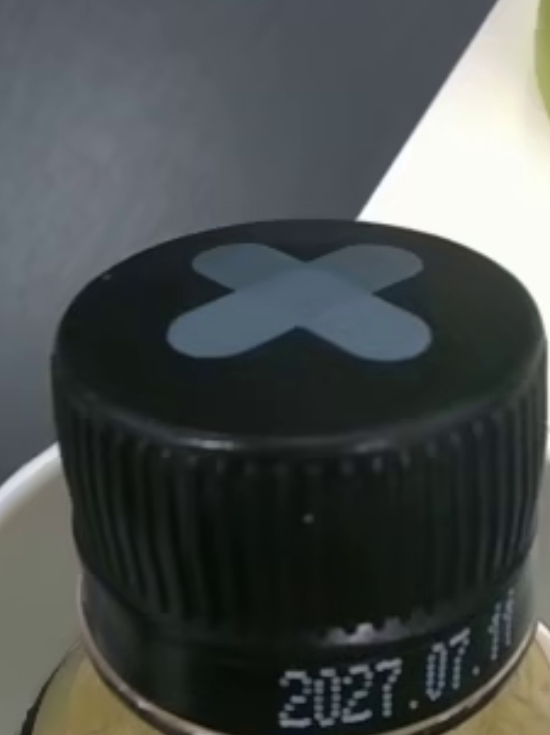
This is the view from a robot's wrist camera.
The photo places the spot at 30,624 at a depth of 27 cm.
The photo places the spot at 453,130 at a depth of 43 cm.
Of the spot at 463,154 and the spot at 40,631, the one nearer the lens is the spot at 40,631.
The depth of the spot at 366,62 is 101 cm.
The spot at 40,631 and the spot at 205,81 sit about 85 cm from each other.
